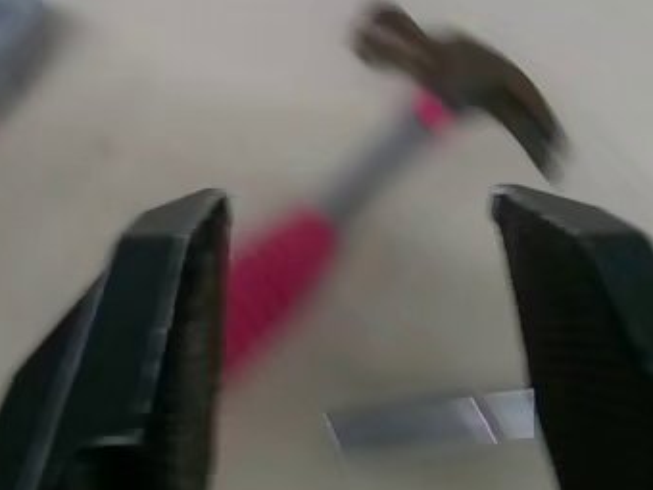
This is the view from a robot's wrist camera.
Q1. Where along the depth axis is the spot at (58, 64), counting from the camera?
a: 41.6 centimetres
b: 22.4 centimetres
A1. b

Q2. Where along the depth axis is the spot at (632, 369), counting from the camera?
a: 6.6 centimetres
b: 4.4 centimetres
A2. a

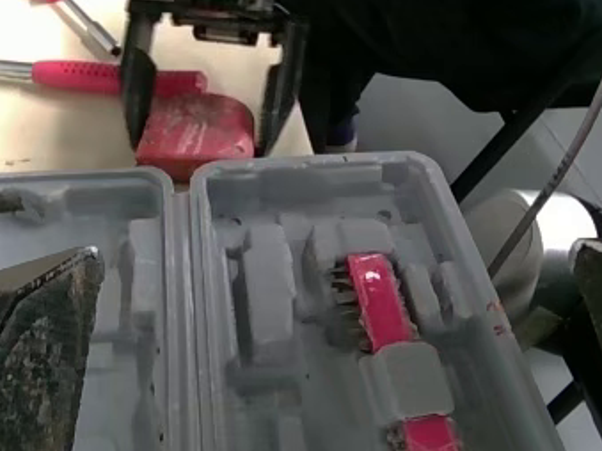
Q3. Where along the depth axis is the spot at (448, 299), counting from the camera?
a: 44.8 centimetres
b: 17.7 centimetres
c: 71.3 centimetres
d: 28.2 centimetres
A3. d

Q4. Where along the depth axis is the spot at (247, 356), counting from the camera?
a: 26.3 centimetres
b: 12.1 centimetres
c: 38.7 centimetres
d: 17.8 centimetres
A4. a

